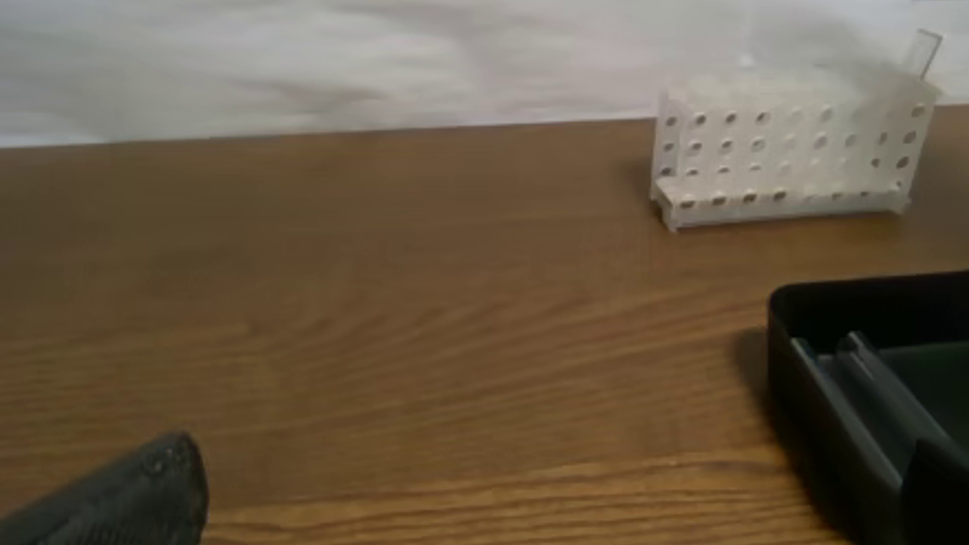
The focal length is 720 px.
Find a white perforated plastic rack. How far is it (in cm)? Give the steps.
Position in the image: (780, 146)
Opposite edges: (656, 142), (929, 121)
Size in the image = sqrt((929 - 656)^2 + (142 - 121)^2) = 274 px
True size ≈ 18.9 cm
Distance = focal length * true size / size in the image = 720 * 18.9 / 274 = 49.7 cm
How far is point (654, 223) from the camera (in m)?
0.490
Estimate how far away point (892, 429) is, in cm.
32.8
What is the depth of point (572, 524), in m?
0.286
